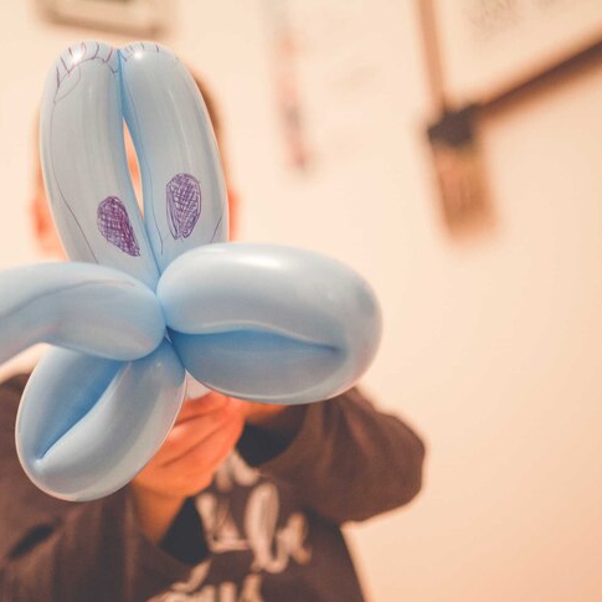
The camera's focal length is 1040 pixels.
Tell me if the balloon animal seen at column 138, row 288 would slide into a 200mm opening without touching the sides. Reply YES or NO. NO
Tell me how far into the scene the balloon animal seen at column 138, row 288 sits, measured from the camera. 668mm
